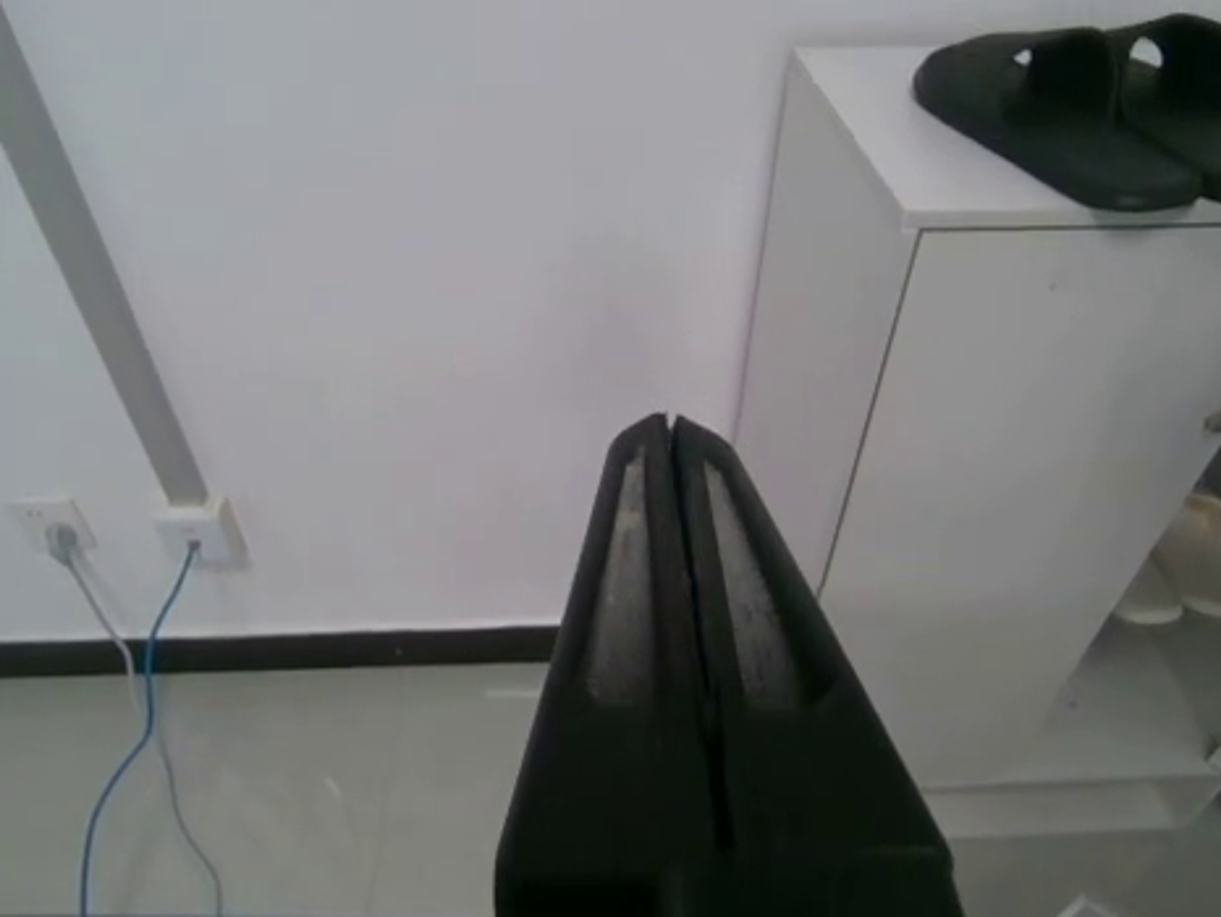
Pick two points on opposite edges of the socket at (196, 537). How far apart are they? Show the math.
Actual size ~ 6.4 cm
Edges: (166, 544), (237, 528)
Apparent size = sqrt((237 - 166)**2 + (544 - 528)**2) = 73 px
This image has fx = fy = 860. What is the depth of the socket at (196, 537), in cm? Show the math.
Distance = focal length * actual size / apparent size = 860 * 6.4 / 73 = 75.4 cm
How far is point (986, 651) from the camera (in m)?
0.596
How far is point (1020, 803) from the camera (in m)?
0.844
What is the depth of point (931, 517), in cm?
48.6
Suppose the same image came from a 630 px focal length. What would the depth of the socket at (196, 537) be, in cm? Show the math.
Distance = focal length * actual size / apparent size = 630 * 6.4 / 73 = 55.2 cm
